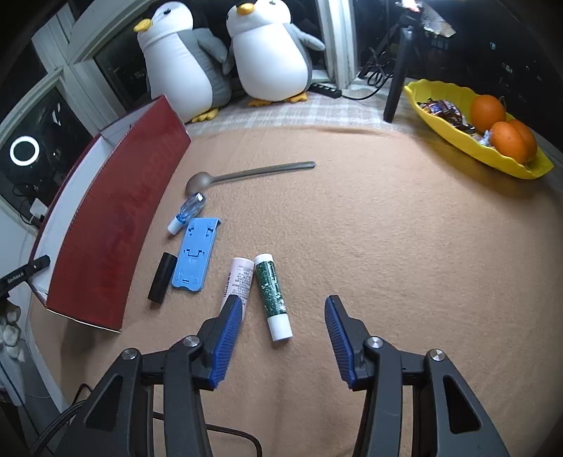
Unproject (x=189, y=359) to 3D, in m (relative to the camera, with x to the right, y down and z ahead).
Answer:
(-0.034, 0.042, 0.066)

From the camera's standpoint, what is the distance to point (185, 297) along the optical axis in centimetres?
19.3

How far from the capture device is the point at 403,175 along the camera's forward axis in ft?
0.683

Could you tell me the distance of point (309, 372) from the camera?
0.145 meters

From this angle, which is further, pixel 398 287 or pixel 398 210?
pixel 398 210

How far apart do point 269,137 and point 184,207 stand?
0.500 ft

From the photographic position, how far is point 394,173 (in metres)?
0.212

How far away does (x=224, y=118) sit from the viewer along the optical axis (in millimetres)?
339

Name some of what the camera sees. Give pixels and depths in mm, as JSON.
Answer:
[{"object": "black cylinder", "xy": [162, 278], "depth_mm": 194}, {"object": "box", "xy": [116, 225], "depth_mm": 192}, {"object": "blue plastic plate", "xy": [195, 253], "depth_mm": 206}, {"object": "spoon", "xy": [246, 174], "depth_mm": 245}, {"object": "tripod leg", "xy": [396, 81], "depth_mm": 211}, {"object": "green tube", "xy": [273, 295], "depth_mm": 163}]

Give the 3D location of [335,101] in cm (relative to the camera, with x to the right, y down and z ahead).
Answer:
(8.9, -24.4, 30.5)

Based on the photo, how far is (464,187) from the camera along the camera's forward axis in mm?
186

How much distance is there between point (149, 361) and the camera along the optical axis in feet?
0.214

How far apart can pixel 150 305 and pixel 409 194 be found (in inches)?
11.79

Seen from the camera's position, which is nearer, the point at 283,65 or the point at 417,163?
the point at 417,163

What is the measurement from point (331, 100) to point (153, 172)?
11.99 inches

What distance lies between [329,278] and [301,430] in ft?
0.430

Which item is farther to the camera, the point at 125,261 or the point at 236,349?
the point at 125,261

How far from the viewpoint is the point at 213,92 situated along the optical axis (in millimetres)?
318
